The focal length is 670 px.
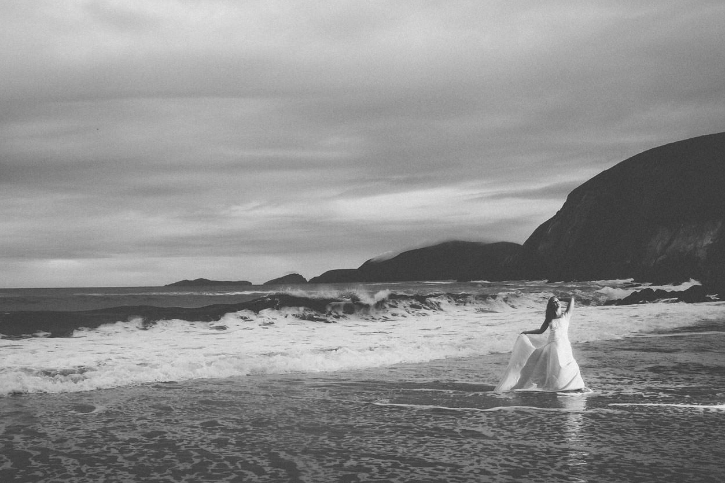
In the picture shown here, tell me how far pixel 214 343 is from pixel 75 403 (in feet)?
29.1

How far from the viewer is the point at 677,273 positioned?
7492cm

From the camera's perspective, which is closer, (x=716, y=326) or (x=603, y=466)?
(x=603, y=466)

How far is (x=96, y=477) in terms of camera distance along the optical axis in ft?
20.5

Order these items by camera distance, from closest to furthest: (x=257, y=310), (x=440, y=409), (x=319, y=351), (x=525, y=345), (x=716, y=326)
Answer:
1. (x=440, y=409)
2. (x=525, y=345)
3. (x=319, y=351)
4. (x=716, y=326)
5. (x=257, y=310)

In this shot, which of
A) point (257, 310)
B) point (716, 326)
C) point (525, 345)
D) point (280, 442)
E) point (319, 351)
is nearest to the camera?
point (280, 442)

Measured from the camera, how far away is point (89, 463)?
6737mm

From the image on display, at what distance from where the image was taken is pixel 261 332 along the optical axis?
2276 cm

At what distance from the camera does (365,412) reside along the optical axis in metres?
9.28

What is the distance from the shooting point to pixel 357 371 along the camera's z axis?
1423 centimetres

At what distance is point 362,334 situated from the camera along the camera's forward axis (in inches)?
874

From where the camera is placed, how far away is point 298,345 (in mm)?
18846

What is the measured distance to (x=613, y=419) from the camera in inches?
336

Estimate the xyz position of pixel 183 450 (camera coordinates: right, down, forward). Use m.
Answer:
(-1.93, 2.25, 7.22)

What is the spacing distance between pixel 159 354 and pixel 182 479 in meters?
10.4

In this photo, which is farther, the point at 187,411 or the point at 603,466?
the point at 187,411

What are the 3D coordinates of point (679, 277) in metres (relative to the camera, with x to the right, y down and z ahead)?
(33.75, 3.83, 71.47)

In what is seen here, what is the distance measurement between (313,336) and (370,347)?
12.8ft

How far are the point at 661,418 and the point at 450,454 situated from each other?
3.32 meters

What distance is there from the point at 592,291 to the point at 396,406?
49.5 meters

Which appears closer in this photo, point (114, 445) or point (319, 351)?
point (114, 445)

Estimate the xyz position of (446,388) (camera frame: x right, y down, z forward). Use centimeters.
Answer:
(143, 251, 1147)

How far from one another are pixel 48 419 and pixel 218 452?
10.9 feet
